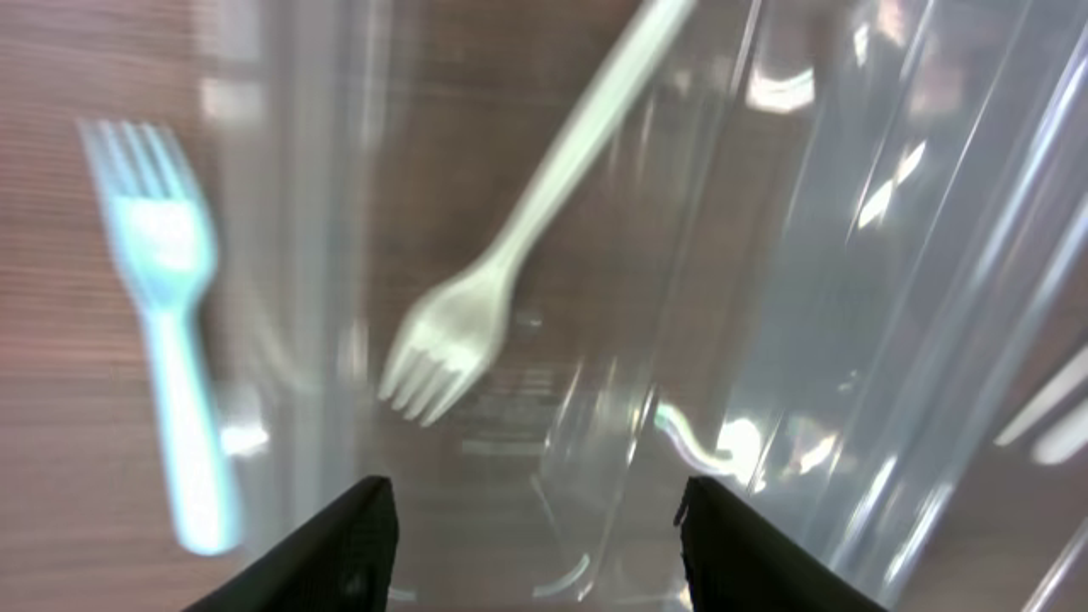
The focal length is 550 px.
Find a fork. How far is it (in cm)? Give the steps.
Pixel: (447, 342)
Edges: (394, 409), (654, 68)
Size in pixels = sqrt((654 - 394)^2 + (409 - 68)^2) = 429 px
Real size: about 14.7 cm
Depth = focal length * real size / size in pixels = 550 * 14.7 / 429 = 18.8 cm
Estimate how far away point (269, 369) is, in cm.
19.0
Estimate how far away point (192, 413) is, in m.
0.191
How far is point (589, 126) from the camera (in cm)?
17.5
